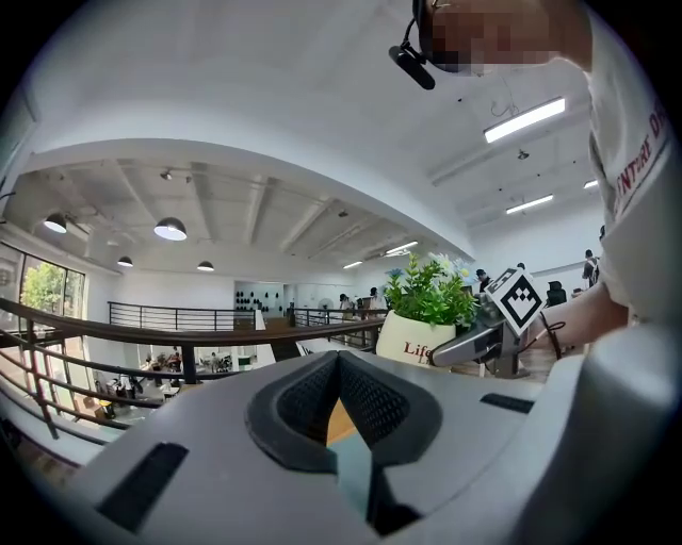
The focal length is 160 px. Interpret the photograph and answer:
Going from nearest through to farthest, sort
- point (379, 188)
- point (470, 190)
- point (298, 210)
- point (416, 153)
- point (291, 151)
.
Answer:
point (291, 151) → point (379, 188) → point (416, 153) → point (470, 190) → point (298, 210)

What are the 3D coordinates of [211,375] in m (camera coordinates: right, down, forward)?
(-0.638, 0.514, 0.610)

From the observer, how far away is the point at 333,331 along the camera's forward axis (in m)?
1.02

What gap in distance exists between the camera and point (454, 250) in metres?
3.07

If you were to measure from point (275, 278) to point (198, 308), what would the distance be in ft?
9.71

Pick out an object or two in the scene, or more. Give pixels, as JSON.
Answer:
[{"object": "potted flower", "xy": [423, 316]}]

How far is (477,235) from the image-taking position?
3.92m

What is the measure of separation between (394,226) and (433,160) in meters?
2.33

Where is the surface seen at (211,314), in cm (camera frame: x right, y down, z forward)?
(-441.9, 143.0, 472.0)

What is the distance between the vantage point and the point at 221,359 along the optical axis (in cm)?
456.4

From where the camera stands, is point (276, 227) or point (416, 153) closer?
point (416, 153)

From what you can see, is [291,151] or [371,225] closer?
[291,151]

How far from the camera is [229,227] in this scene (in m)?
4.37

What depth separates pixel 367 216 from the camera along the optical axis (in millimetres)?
4208

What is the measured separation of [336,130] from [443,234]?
2.33m

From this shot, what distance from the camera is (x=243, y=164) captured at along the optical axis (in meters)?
0.94

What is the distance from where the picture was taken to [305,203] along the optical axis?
3.83 m

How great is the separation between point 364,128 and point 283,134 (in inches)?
54.91
